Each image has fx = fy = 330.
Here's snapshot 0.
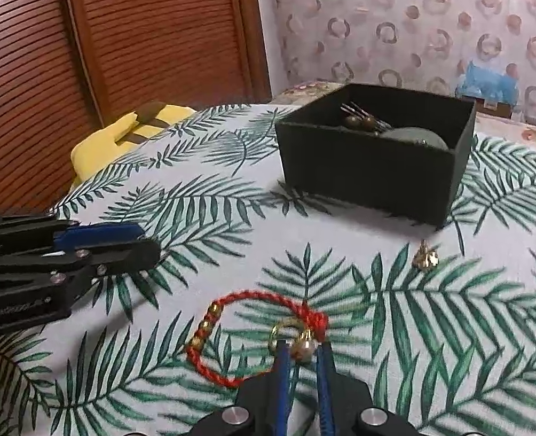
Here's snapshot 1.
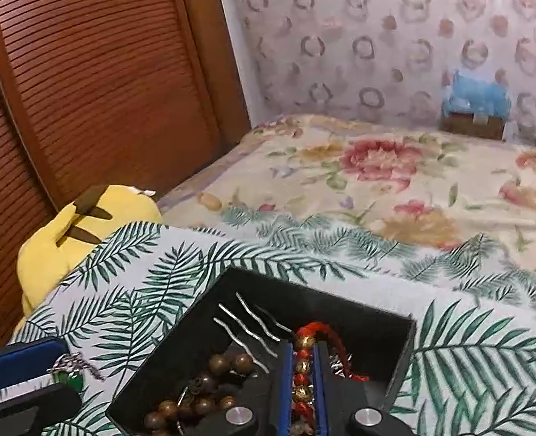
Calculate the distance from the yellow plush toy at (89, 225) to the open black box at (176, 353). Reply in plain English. From the yellow plush toy at (89, 225) to the open black box at (176, 353) it is 57.2 cm.
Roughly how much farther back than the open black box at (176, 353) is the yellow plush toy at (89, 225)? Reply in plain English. Subtracting the depth of the open black box at (176, 353) from that of the yellow plush toy at (89, 225) gives 46.0 cm.
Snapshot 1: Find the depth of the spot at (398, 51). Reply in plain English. The distance between the lens and the spot at (398, 51) is 160.6 cm.
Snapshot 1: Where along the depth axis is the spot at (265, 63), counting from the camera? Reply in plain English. The spot at (265, 63) lies at roughly 207.2 cm from the camera.
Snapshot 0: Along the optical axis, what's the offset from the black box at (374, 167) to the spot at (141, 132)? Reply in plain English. The extra depth of the spot at (141, 132) over the black box at (374, 167) is 51.9 cm.
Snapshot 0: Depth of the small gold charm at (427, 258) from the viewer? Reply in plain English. Along the camera's viewing axis, the small gold charm at (427, 258) is 17.4 cm out.
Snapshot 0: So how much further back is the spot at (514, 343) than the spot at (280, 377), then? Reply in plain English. The camera's distance to the spot at (514, 343) is greater than its distance to the spot at (280, 377) by 2.7 cm.
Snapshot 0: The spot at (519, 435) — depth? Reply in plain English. The spot at (519, 435) lies at roughly 8.4 cm from the camera.
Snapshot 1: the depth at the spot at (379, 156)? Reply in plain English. The z-distance from the camera to the spot at (379, 156) is 104.4 cm.
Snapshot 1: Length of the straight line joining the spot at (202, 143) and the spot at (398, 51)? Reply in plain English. The Euclidean distance from the spot at (202, 143) to the spot at (398, 51) measures 122.6 cm.
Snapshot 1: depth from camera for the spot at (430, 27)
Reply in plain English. The distance from the camera to the spot at (430, 27) is 143.3 cm.
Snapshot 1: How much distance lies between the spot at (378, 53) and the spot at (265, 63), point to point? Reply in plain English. The actual distance between the spot at (378, 53) and the spot at (265, 63) is close to 76.4 cm.
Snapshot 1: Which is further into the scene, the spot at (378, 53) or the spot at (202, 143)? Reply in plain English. Checking the spot at (378, 53) against the spot at (202, 143), the farther from the camera turns out to be the spot at (378, 53).
